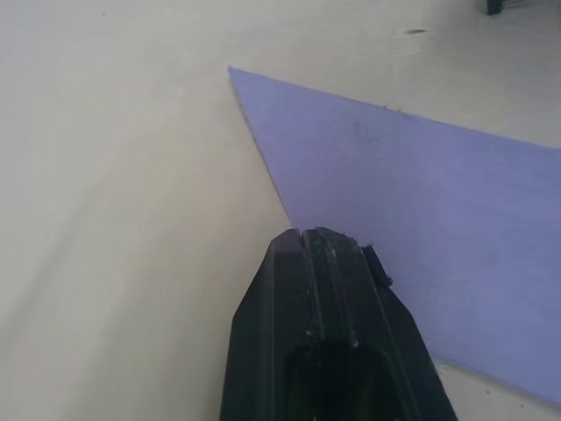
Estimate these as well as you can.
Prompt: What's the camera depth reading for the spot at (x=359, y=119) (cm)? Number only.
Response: 12

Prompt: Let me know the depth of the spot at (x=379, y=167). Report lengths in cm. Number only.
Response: 11

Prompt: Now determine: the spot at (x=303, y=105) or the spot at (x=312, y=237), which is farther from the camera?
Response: spot at (x=303, y=105)

